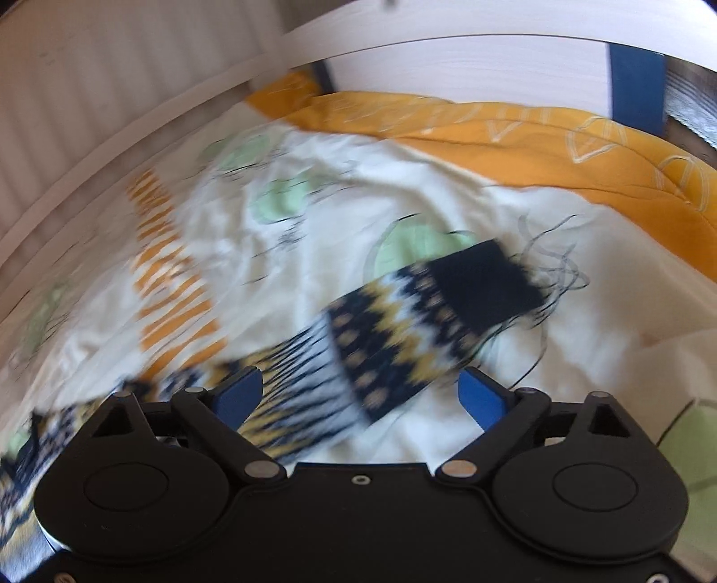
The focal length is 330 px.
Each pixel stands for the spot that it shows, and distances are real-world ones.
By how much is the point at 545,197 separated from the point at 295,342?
249 mm

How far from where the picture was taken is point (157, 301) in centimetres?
37.0

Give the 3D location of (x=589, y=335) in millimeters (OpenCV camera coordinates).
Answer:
(142, 25, 175)

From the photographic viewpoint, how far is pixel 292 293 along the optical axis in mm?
304

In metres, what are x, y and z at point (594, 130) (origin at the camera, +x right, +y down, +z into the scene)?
(0.267, -0.189, 0.283)

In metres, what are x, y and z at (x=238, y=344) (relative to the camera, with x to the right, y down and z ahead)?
(-0.109, 0.043, 0.278)

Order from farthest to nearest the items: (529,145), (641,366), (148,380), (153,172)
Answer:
(153,172) > (529,145) > (148,380) > (641,366)

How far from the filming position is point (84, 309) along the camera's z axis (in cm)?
44.1

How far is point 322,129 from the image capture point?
56.1 centimetres

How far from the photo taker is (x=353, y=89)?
0.678 m

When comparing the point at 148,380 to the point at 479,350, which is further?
the point at 148,380

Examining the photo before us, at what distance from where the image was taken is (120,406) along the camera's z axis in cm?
7.1

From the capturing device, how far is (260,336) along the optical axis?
0.278m

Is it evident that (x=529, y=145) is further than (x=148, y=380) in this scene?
Yes

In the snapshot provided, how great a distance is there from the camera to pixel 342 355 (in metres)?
0.214

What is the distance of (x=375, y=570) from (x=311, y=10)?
1.225 metres

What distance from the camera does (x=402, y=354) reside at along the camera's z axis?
0.652 feet

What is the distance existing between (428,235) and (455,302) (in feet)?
0.259

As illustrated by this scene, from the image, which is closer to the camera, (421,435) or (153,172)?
(421,435)

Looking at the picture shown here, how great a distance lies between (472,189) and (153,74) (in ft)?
3.392

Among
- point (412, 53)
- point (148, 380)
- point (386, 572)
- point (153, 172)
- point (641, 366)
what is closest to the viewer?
point (386, 572)

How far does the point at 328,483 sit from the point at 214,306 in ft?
1.013

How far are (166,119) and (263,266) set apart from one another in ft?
2.711
